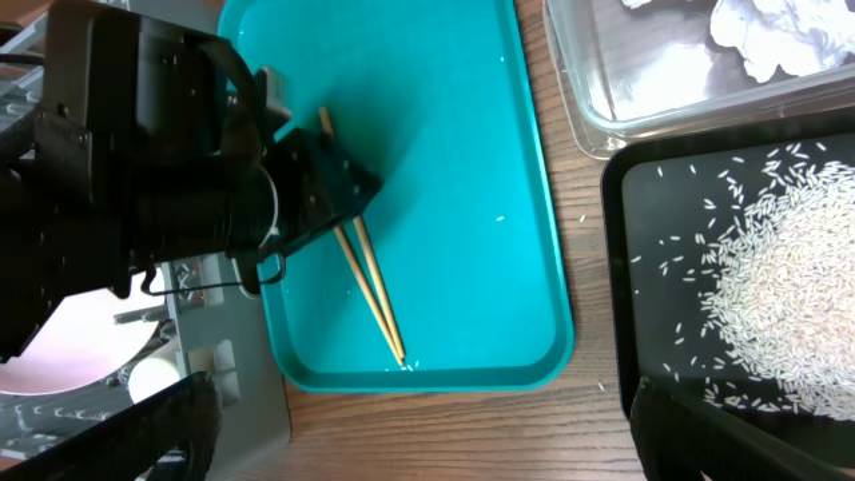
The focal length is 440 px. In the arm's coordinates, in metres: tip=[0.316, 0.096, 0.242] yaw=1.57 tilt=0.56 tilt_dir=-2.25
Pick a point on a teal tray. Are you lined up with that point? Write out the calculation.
Teal tray: pixel (410, 64)
Going straight down, the gripper lands at: (573, 260)
Gap right in the picture: about -0.134 m
Gap up in the picture: about 0.155 m
Picture right, in the arm's axes = (cos(yaw), sin(yaw)) = (cos(1.57), sin(1.57)) = (0.001, 1.000)
Picture up, in the arm's axes = (-sin(yaw), cos(yaw)) = (-1.000, 0.001)
Move = gap right * picture right + gap up * picture up = -0.134 * (0.001, 1.000) + 0.155 * (-1.000, 0.001) = (-0.155, -0.134) m
New position = tip + move = (0.316, 0.096) + (-0.155, -0.134) = (0.161, -0.038) m
Length of the move = sqrt((-0.155)^2 + (-0.134)^2) = 0.205 m
Lined up (within 0.02 m)? 0.205 >= 0.02, so no
